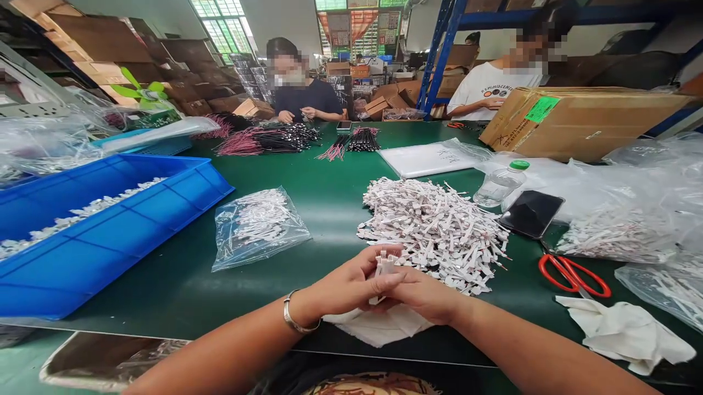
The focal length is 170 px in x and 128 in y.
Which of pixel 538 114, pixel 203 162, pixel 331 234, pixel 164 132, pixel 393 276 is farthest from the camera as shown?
pixel 164 132

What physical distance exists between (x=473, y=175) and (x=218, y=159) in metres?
0.99

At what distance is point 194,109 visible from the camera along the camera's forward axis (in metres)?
2.71

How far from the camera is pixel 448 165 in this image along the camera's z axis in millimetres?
587

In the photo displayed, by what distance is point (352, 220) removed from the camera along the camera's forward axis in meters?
0.42

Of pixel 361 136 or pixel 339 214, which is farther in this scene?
pixel 361 136

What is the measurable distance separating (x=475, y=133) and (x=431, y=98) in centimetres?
131.4

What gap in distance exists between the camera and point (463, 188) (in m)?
0.52

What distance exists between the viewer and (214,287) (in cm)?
30.1

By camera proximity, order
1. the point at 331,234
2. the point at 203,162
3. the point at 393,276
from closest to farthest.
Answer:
the point at 393,276 → the point at 331,234 → the point at 203,162

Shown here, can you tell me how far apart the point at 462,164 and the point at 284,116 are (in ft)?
3.23

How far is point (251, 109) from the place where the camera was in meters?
2.40

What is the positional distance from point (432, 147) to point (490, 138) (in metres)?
0.26

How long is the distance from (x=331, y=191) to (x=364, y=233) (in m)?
0.22

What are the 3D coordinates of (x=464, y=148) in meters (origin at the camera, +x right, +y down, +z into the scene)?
(0.425, -0.249, 0.689)

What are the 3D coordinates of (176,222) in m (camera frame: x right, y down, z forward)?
(-0.429, 0.085, 0.403)

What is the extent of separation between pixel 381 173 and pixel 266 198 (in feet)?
1.21

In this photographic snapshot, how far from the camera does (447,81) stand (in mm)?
1588

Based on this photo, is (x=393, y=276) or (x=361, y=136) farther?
(x=361, y=136)

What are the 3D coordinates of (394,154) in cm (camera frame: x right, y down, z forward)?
(13.6, -20.5, 65.2)

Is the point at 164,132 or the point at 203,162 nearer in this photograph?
the point at 203,162

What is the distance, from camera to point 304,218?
0.45 metres

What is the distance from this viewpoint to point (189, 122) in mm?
719
